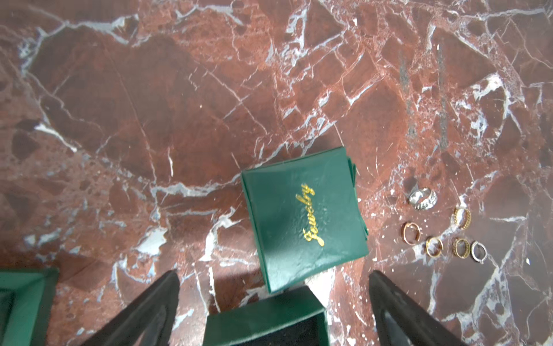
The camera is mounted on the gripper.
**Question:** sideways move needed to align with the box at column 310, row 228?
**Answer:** right by 2.6 cm

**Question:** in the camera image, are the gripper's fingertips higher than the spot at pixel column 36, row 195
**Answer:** no

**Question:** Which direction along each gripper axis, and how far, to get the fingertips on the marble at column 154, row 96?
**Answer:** left by 9.1 cm; up by 6.9 cm; forward by 9.2 cm

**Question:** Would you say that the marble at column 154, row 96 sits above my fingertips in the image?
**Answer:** yes

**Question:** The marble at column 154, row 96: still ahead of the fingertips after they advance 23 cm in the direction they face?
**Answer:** no

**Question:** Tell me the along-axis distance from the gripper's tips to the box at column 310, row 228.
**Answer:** 5.0 cm

